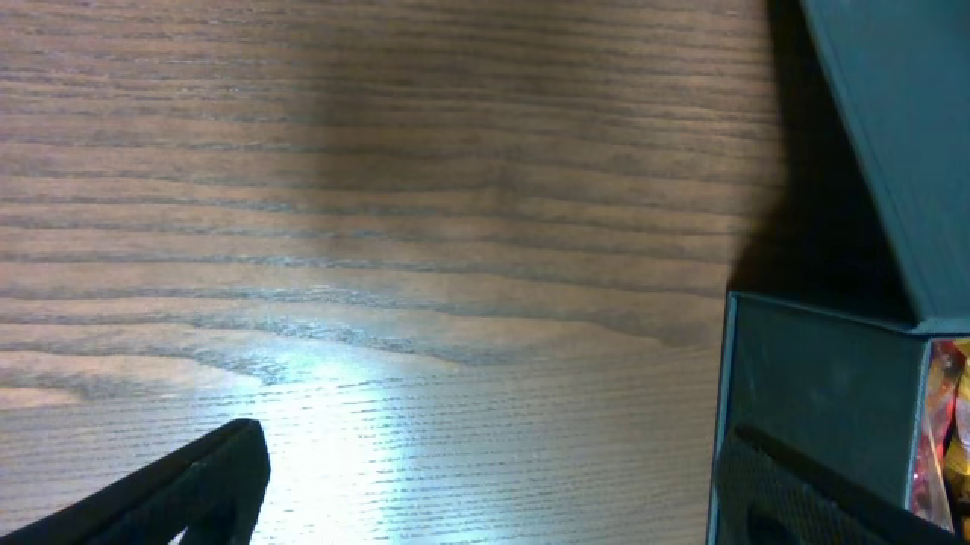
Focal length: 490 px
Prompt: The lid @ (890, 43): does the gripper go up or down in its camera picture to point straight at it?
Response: up

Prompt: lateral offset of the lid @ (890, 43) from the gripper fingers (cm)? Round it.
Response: right: 14 cm

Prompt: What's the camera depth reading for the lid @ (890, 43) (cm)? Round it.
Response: around 17 cm

